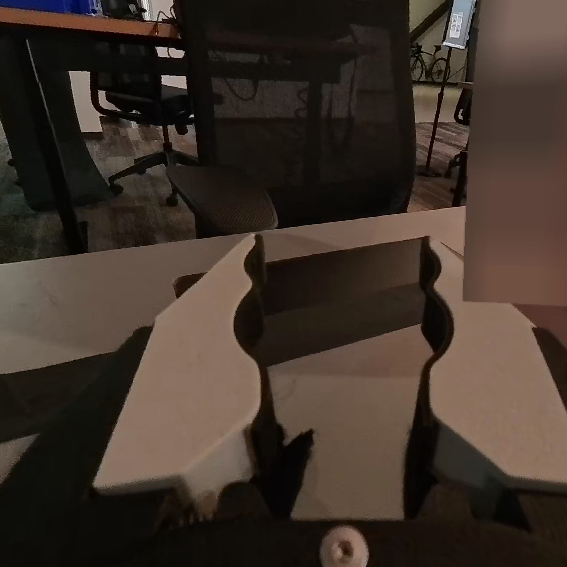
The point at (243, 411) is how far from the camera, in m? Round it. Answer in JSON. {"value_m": 0.07}
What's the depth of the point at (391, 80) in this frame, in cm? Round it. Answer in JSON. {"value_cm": 79}
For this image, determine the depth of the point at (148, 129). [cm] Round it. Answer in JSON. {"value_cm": 387}
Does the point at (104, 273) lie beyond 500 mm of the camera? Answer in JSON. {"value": false}
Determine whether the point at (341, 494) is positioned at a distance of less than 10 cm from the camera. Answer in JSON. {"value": false}
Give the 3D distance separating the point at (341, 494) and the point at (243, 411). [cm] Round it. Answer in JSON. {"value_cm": 12}
